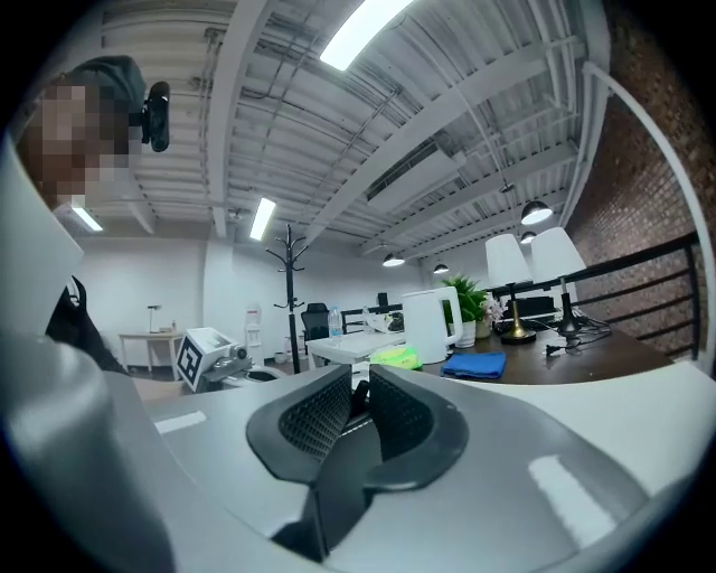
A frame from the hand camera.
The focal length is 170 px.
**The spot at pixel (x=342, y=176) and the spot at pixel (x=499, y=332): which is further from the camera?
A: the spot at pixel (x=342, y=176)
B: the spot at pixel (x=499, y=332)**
A

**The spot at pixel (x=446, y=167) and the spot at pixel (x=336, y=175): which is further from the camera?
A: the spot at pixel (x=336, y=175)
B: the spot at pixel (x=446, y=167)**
A

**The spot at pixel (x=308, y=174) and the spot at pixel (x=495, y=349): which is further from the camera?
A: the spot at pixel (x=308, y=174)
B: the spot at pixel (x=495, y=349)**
A

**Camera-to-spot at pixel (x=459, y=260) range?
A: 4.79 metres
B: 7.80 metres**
A

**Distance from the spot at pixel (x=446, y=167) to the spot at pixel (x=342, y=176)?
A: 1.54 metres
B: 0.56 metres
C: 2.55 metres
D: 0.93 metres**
A

